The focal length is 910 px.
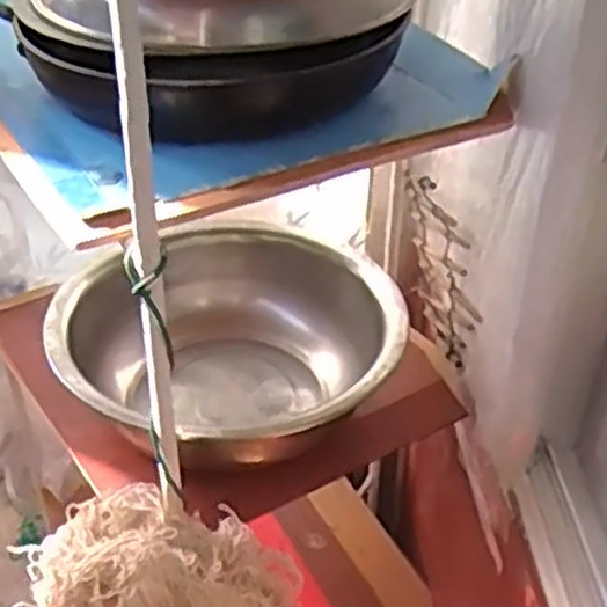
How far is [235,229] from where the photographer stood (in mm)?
833

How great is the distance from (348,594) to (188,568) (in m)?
0.44

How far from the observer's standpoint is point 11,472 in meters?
1.08

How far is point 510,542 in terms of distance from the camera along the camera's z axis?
2.313 feet

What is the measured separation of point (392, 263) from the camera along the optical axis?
0.97 metres

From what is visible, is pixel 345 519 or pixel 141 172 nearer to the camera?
pixel 141 172

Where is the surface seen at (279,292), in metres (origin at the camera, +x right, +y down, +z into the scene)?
(-0.023, -0.010, 0.845)

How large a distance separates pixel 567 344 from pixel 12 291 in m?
0.59

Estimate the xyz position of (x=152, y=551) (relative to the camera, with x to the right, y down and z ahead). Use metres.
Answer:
(-0.103, 0.170, 0.609)

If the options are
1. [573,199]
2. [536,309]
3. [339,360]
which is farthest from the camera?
[339,360]

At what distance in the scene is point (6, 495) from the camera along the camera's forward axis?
111.1 centimetres

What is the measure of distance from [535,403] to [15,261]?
1.802ft

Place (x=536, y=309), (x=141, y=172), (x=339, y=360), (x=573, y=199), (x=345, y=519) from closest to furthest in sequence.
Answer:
(x=141, y=172) < (x=573, y=199) < (x=536, y=309) < (x=339, y=360) < (x=345, y=519)

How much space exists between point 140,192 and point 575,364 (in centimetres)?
35.1

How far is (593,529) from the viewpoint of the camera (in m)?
0.68

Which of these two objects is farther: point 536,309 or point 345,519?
point 345,519

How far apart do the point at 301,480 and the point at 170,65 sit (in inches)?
13.54

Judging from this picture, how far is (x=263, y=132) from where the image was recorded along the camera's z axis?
2.029 feet

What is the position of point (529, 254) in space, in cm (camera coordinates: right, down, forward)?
(15.1, -3.2, 63.7)

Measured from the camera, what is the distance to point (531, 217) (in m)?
0.63

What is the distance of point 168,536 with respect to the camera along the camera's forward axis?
2.043 feet

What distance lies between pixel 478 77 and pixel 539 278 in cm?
16.1
